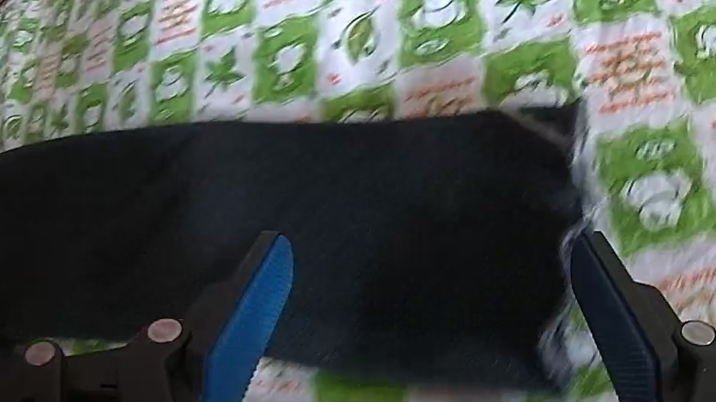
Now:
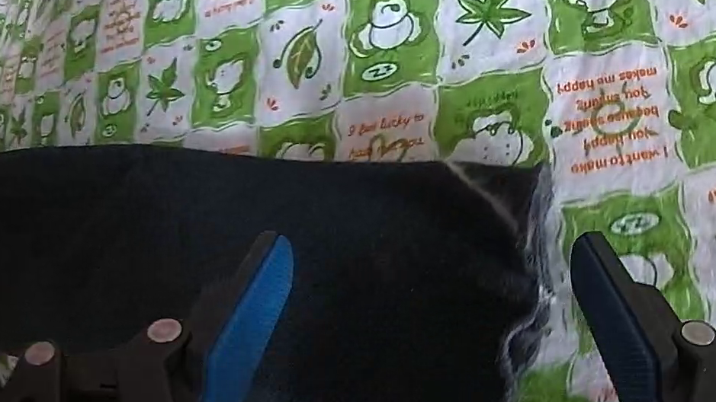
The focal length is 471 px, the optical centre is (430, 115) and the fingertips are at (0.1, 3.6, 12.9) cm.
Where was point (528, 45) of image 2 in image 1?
[556, 20]
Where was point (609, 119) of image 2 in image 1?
[627, 71]
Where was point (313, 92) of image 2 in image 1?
[371, 67]
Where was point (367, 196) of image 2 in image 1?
[426, 146]
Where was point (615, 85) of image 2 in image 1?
[629, 47]
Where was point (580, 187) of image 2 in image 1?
[609, 123]
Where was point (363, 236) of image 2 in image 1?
[422, 180]
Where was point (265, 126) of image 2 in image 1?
[328, 97]
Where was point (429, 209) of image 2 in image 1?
[484, 149]
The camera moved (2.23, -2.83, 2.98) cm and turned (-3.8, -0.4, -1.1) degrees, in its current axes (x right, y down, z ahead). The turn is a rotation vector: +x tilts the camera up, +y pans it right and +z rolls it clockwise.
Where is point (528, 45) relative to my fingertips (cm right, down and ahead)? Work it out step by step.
Match in image 1: (556, 20)
Lens distortion: small
Corrected for the turn = (556, 20) rotated by (3.8, 0.4, 1.1) degrees = (564, -11)
Parallax in y = -11 - 45 = -56 px
Pixels from centre = -11 - 115 = -126 px
Depth = (focal length * move down - pixels from centre * move ahead) / parallax = (471 * (-2.83) - (-126) * 2.98) / (-56) = (-1332.93 - (-375.48)) / (-56) = -957.45 / (-56) = 17.1 cm
Right of the camera = (x - centre x) * depth / focal length = (528 - 430) * 17.1 / 471 = 3.6 cm
Down from the camera = (y - centre y) * depth / focal length = (45 - 115) * 17.1 / 471 = -2.5 cm
From the fingertips = (right, down, depth) - fingertips = (3.6, -2.5, 17.1) - (0.1, 3.6, 12.9) = (3.5, -6.1, 4.2) cm
Between the fingers? no
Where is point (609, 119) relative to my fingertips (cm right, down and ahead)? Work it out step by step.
Match in image 1: (627, 71)
Lens distortion: small
Corrected for the turn = (627, 71) rotated by (3.8, 0.4, 1.1) degrees = (634, 43)
Parallax in y = 43 - 119 = -76 px
Pixels from centre = 43 - 115 = -72 px
Depth = (focal length * move down - pixels from centre * move ahead) / parallax = (471 * (-2.83) - (-72) * 2.98) / (-76) = (-1332.93 - (-214.56)) / (-76) = -1118.37 / (-76) = 14.7 cm
Right of the camera: about 5.9 cm
Down from the camera: about 0.1 cm
From the fingertips = (right, down, depth) - fingertips = (5.9, 0.1, 14.7) - (0.1, 3.6, 12.9) = (5.8, -3.5, 1.8) cm
Between the fingers? no
